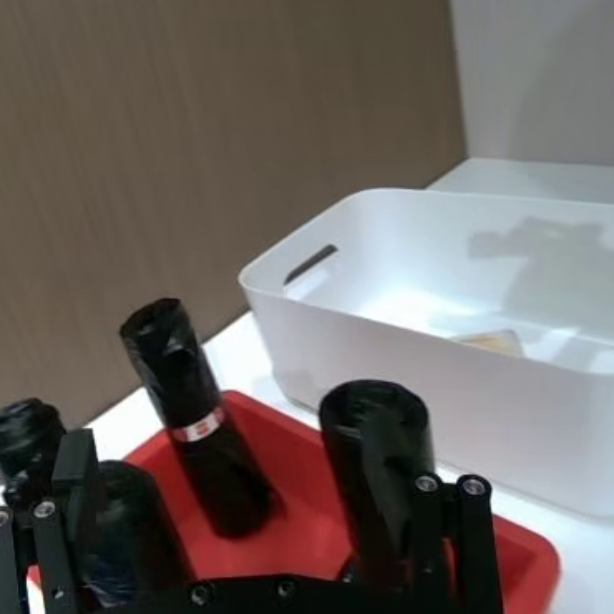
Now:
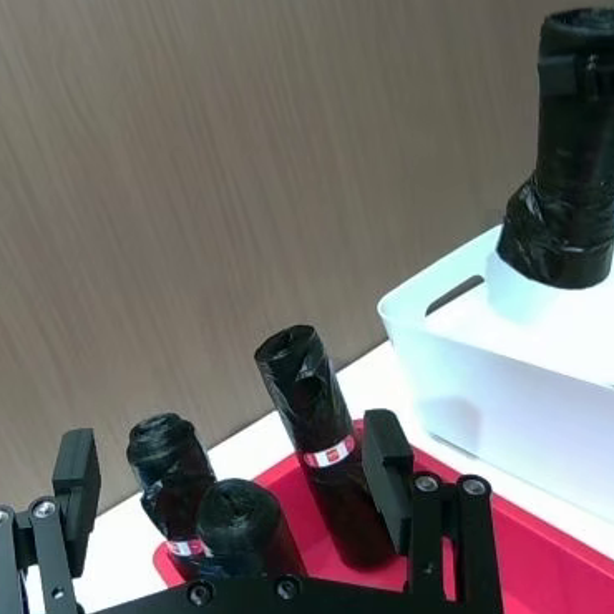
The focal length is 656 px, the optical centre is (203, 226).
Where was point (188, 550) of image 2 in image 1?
hidden
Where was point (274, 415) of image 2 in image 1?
[142, 392]
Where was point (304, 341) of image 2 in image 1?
[170, 314]
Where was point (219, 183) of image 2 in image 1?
[76, 155]
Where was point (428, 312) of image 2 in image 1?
[287, 281]
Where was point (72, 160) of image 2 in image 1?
out of view
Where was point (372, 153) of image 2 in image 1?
[229, 125]
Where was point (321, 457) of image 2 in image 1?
[190, 431]
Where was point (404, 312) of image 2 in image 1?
[264, 282]
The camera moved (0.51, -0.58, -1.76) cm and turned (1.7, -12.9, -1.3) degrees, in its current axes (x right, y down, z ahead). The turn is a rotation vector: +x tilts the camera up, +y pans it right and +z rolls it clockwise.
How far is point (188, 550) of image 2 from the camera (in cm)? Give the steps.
Match in image 1: hidden, so can't triangulate
Estimated depth: about 36.7 cm
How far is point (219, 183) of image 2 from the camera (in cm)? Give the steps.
Match in image 1: (76, 155)
Lens distortion: small
Without the rotation = (76, 155) rotated by (-1.7, 12.9, 1.3) degrees = (227, 175)
Shift in x = 227 - 219 = 8 px, too small to triangulate
Estimated depth: about 57.8 cm
